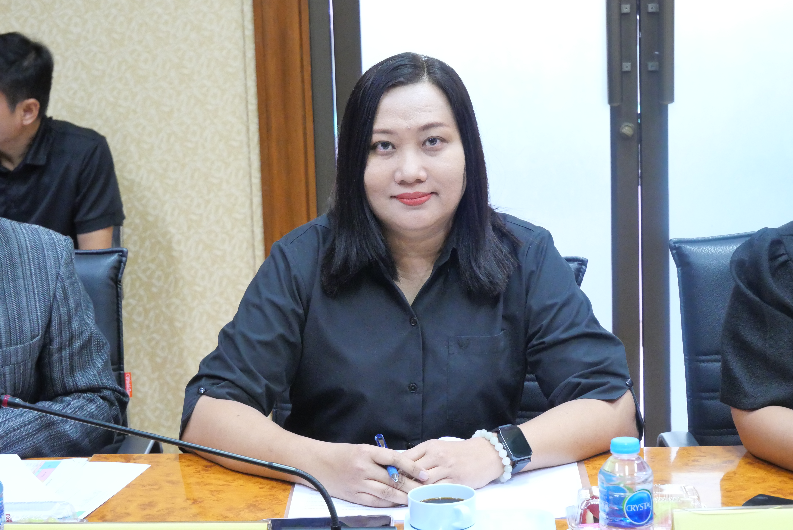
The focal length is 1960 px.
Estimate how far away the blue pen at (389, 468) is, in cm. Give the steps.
Edge pixels: (377, 434), (396, 482)
True span across the view ≈ 6.5 cm
Span in pixels = √((396 − 377)² + (482 − 434)²) = 52 px
Distance = focal length × true span / span in pixels = 1960 × 6.5 / 52 = 245.0 cm
